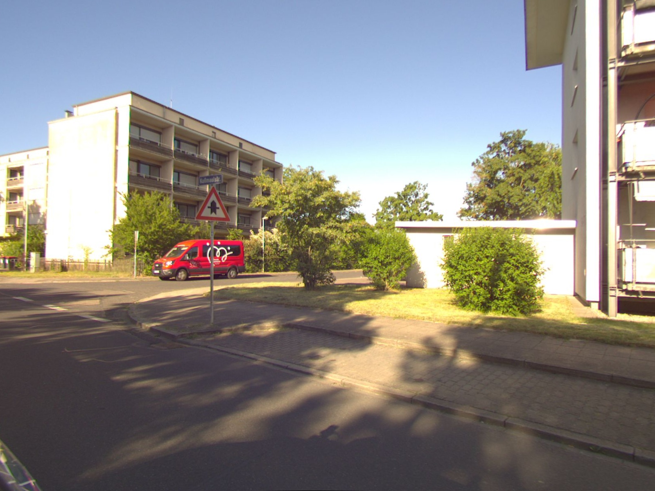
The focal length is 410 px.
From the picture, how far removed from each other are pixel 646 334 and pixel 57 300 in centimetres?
1610

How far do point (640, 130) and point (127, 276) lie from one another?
83.9 feet

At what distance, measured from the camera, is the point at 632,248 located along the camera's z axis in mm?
9717

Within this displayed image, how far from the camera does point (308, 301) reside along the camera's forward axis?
11.6 m

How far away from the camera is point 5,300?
13235mm

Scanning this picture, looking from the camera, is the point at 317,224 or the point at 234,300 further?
the point at 317,224

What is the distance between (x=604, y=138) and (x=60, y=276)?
27.1 metres

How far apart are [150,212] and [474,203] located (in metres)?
32.1

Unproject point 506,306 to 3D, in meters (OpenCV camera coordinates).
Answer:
(4.07, 1.35, 9.43)

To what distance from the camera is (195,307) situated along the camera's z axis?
38.2 feet

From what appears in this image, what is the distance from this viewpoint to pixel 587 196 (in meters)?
11.7

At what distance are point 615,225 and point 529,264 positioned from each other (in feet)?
14.0

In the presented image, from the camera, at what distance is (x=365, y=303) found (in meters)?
11.1

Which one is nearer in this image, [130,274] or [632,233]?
[632,233]

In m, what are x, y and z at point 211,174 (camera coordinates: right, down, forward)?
(-11.16, -6.58, 38.92)

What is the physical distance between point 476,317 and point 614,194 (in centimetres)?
484

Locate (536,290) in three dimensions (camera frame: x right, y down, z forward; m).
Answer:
(4.65, 0.97, 9.25)

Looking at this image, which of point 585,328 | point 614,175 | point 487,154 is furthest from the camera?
point 487,154

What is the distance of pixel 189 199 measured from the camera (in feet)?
119

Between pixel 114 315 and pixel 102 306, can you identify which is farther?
pixel 102 306

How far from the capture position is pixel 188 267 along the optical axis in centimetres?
2363

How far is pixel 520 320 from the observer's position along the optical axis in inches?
332

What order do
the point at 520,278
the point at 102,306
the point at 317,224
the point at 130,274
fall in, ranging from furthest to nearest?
the point at 130,274
the point at 317,224
the point at 102,306
the point at 520,278
